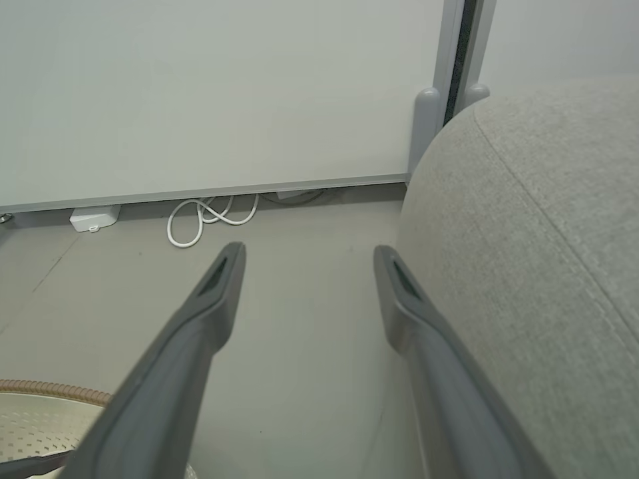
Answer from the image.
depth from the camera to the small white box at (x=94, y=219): 70.9 cm.
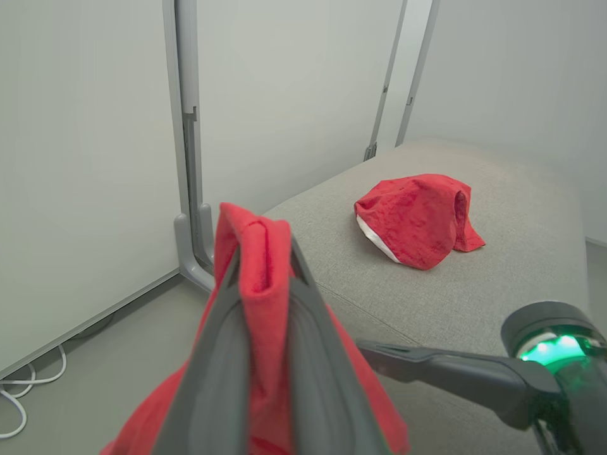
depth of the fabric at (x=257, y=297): 6.8 cm.
